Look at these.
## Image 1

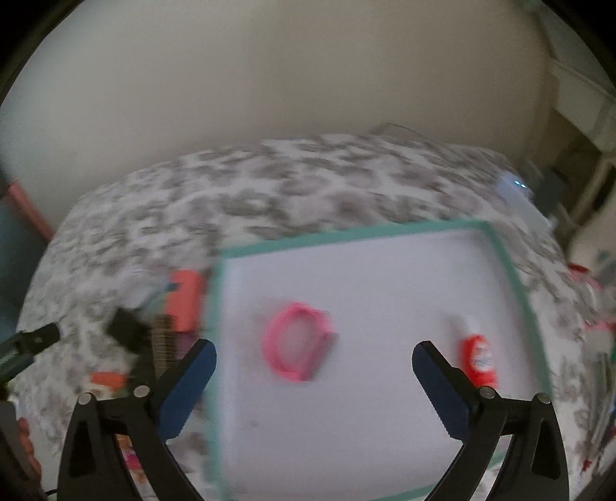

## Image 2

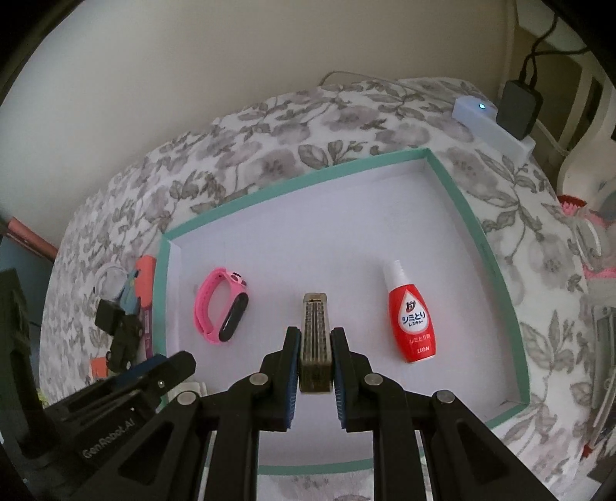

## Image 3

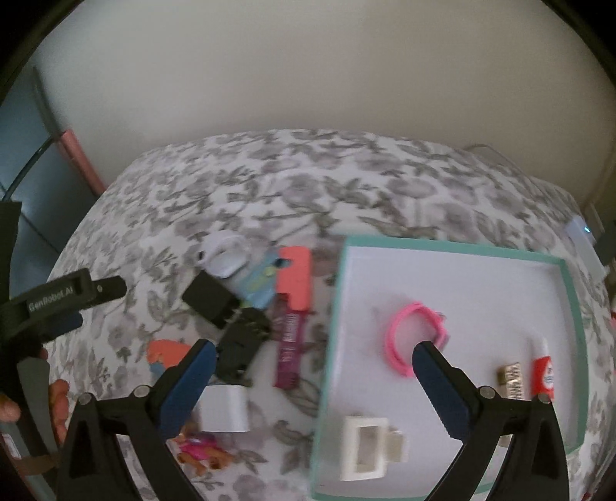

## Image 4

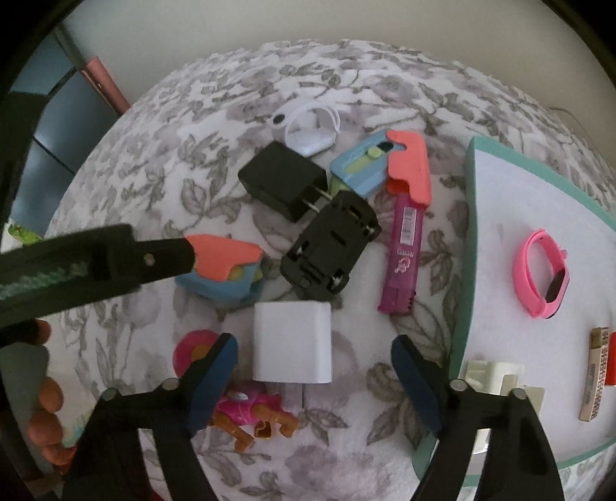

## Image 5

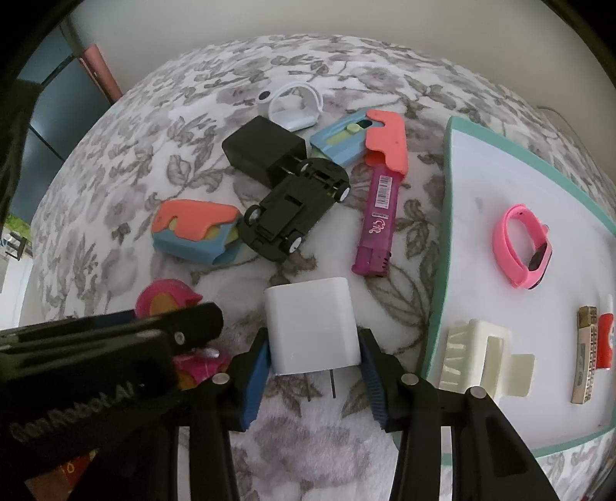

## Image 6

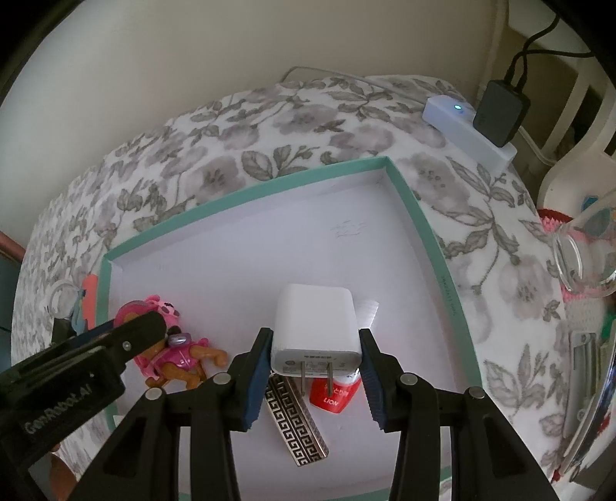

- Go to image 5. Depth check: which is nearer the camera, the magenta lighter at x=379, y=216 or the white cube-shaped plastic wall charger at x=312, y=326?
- the white cube-shaped plastic wall charger
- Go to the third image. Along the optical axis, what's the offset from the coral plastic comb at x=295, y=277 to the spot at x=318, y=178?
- 10 cm
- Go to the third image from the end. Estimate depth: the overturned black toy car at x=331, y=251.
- 13 cm
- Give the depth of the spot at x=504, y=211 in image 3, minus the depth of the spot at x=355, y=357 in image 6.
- 15 cm
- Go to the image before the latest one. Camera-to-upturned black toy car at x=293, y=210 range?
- 12 cm
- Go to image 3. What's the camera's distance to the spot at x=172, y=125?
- 52 cm
